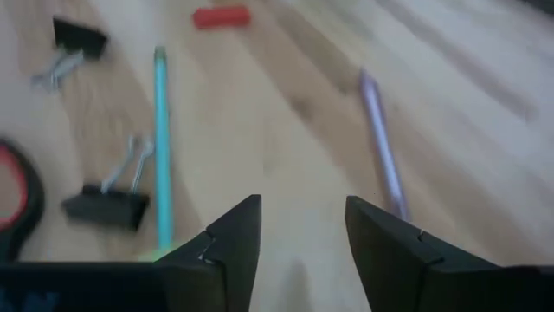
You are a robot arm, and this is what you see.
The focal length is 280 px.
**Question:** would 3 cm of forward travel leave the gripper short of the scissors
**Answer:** No.

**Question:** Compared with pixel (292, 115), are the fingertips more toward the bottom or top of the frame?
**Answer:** The fingertips are nearer the bottom of the frame than pixel (292, 115).

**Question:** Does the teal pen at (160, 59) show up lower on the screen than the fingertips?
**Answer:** No.

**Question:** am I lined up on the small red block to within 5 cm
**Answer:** No.

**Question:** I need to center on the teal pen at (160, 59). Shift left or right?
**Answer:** Left, as far as I can tell.

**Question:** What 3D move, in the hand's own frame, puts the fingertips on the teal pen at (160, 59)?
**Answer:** It's 9.8 cm left, 5.1 cm up and 12.4 cm forward in the gripper's frame.

